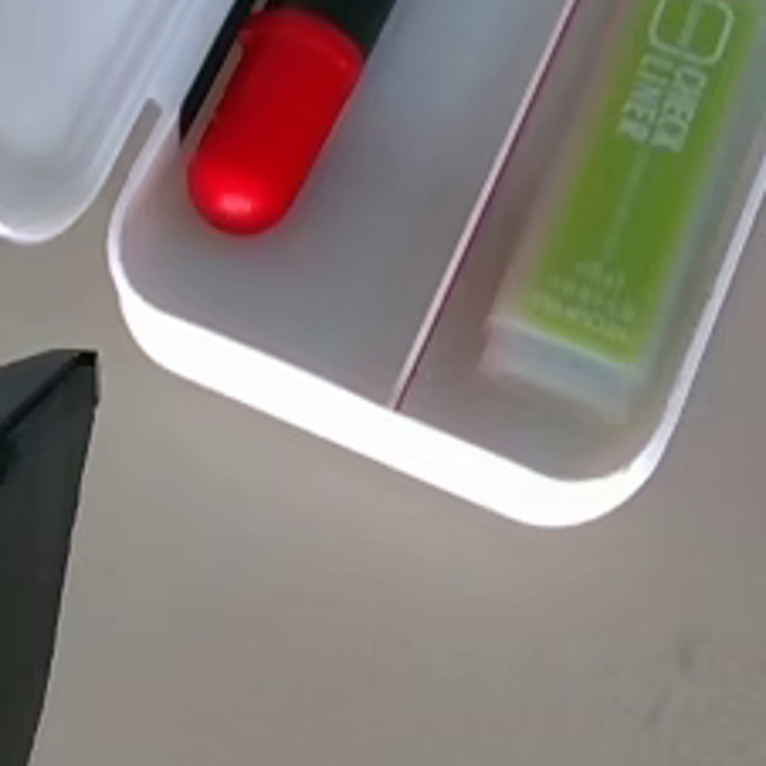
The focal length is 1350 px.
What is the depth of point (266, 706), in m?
0.187
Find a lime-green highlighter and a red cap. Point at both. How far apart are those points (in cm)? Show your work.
Lime-green highlighter: at (682, 89), depth ≈ 20.4 cm
Red cap: at (299, 72), depth ≈ 19.9 cm
Offset in the image plane ≈ 5.8 cm
Depth offset = 20.4 - 19.9 = 0.5 cm
Straight-line distance = sqrt(offset in the image plane^2 + depth offset^2) = sqrt(5.8^2 + 0.5^2) = 5.8 cm
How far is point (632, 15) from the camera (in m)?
0.208
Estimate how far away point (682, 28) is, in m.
0.207
